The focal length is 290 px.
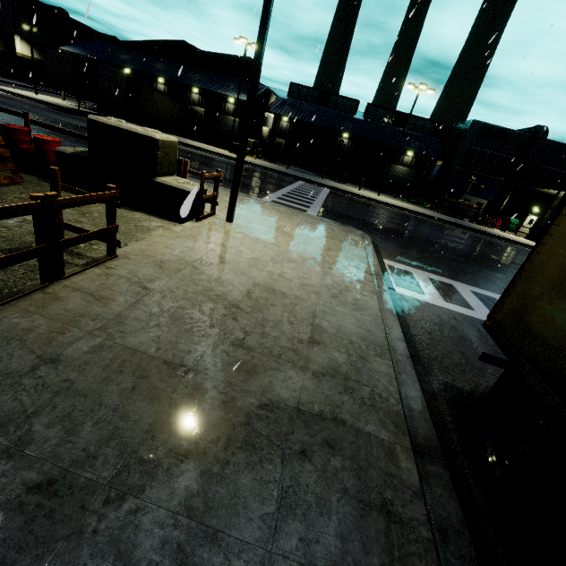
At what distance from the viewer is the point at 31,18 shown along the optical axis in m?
61.5

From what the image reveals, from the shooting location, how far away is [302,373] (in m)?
3.59

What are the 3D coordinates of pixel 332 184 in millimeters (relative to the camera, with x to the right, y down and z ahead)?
(4986, -9966, 28811)

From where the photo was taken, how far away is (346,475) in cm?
258

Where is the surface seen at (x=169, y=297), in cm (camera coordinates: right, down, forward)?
(-170, 22, 428)

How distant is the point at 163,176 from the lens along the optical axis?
766 cm

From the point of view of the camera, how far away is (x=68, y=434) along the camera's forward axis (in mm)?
2279

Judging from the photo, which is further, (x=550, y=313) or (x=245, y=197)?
(x=245, y=197)

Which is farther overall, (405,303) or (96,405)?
(405,303)

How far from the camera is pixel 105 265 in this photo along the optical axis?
4614mm

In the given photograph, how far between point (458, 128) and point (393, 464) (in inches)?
1771

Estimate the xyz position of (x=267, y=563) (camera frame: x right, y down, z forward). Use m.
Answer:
(-0.10, 1.86, 1.90)

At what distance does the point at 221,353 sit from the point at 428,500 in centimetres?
250

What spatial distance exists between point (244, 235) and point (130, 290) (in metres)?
3.94

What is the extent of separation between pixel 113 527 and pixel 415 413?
3125 millimetres

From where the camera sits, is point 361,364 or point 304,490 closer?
point 304,490

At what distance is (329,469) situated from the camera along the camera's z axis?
2.58 m

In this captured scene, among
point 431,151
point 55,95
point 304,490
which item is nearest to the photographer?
point 304,490

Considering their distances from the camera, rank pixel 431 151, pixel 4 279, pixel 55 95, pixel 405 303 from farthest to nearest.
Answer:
1. pixel 55 95
2. pixel 431 151
3. pixel 405 303
4. pixel 4 279

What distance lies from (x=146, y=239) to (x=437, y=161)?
149 feet

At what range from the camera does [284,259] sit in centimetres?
690

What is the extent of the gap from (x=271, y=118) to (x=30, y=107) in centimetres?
2847

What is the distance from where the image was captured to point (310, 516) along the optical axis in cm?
221
